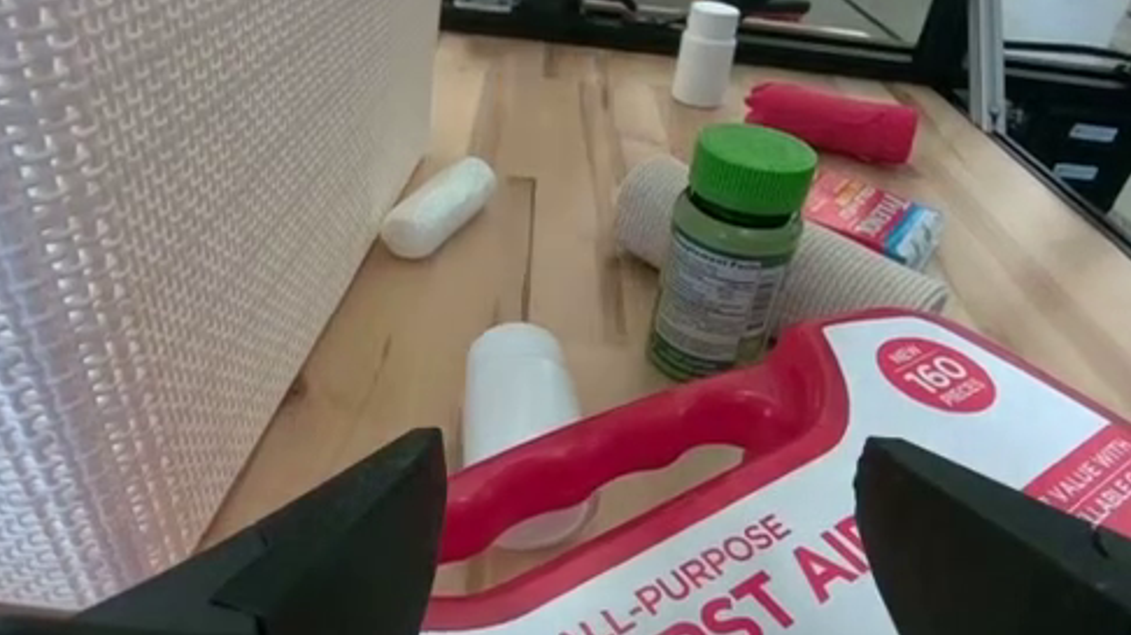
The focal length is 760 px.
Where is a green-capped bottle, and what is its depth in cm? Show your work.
Pixel: (734, 219)
Opposite edges: (673, 242), (785, 267)
Size in the image = sqrt((785 - 673)^2 + (267 - 242)^2) = 115 px
True size ≈ 5.0 cm
Depth = focal length * true size / size in the image = 760 * 5.0 / 115 = 33.0 cm
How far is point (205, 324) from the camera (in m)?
0.22
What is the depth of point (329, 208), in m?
0.33
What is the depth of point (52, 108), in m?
0.14
